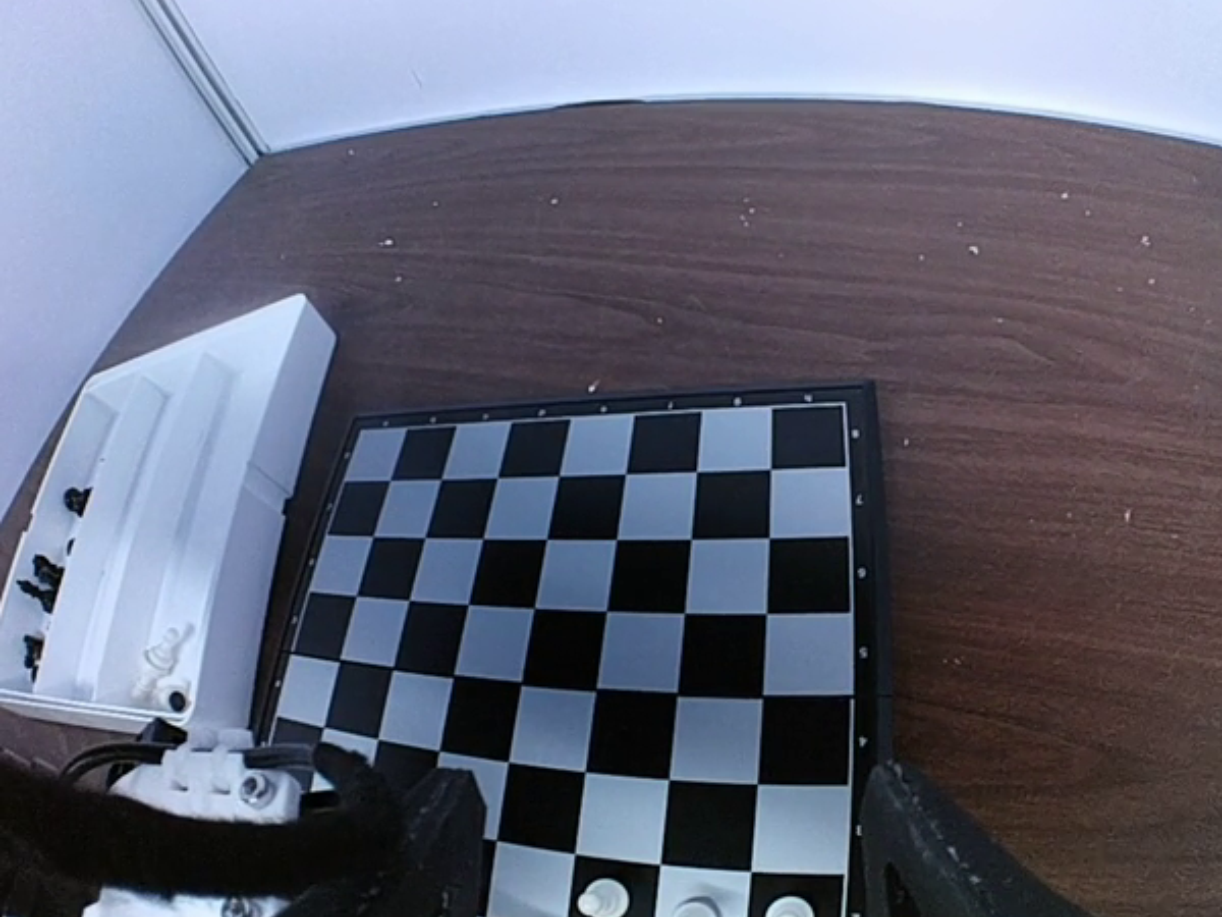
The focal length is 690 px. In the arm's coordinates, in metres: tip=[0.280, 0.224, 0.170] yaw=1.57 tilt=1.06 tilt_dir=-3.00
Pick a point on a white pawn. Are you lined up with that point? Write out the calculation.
White pawn: at (603, 901)
Where the gripper would land if lowered straight down: (775, 839)
Gap right in the picture ≈ -0.059 m
Gap up in the picture ≈ -0.021 m
Picture right, in the arm's axes = (cos(yaw), sin(yaw)) = (cos(1.57), sin(1.57)) = (0.001, 1.000)
Picture up, in the arm's axes = (-sin(yaw), cos(yaw)) = (-1.000, 0.001)
Move = gap right × picture right + gap up × picture up = -0.059 × (0.001, 1.000) + (-0.021) × (-1.000, 0.001) = (0.021, -0.059) m
Target = tip + move = (0.280, 0.224) + (0.021, -0.059) = (0.301, 0.165) m
Distance to move = √(0.021² + (-0.059)²) = 0.063 m
Lined up (within 0.02 m)? 0.063 ≥ 0.02, so no
